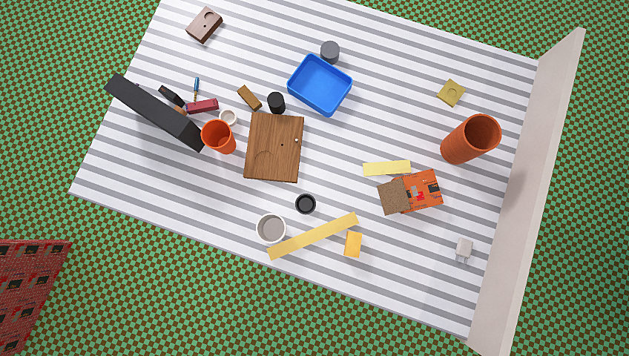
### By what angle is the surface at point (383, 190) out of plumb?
49 deg.

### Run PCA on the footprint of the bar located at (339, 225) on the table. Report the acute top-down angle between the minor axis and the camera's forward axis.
23 deg.

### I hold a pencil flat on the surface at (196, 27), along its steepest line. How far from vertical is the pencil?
90 deg.

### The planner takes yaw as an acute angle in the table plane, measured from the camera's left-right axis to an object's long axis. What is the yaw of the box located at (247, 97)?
48 deg.

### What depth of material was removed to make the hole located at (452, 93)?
0.004 m.

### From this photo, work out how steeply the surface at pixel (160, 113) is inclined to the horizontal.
0 deg.

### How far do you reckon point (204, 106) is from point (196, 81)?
0.082 m.

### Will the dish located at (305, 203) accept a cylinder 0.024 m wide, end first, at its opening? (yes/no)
Yes.

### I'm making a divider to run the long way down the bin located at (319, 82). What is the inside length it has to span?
0.139 m.

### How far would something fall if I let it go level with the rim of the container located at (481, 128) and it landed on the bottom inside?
0.146 m.

